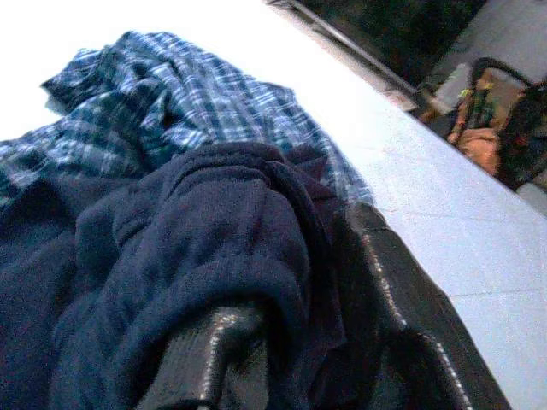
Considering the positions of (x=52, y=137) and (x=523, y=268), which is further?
(x=523, y=268)

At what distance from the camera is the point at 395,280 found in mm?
65

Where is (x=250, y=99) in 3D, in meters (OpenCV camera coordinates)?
(-0.019, -0.093, 0.311)

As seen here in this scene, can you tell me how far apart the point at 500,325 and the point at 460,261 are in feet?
0.260

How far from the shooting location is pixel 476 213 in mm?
534

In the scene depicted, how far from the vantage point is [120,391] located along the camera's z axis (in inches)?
2.53

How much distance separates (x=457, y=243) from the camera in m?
0.452

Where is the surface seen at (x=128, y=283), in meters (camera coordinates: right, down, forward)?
(-0.031, 0.018, 0.076)

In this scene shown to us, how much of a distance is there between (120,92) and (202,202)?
206 mm

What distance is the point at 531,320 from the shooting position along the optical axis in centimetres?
41.9

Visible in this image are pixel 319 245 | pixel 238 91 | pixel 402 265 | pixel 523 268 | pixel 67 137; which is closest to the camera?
pixel 402 265

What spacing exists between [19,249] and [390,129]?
546 millimetres

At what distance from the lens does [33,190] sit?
180mm

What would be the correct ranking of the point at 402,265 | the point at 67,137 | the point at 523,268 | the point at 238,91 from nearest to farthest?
1. the point at 402,265
2. the point at 67,137
3. the point at 238,91
4. the point at 523,268

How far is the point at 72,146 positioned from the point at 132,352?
0.199 m

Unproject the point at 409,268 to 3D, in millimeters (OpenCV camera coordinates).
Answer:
(27, 13, 67)

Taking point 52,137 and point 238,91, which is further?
point 238,91

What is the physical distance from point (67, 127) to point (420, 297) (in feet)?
0.779

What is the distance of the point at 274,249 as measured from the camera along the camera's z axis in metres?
0.070

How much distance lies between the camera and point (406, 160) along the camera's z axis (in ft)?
1.758

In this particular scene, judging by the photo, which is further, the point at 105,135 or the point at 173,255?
the point at 105,135

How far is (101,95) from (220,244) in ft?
0.715

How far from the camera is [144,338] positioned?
0.203ft
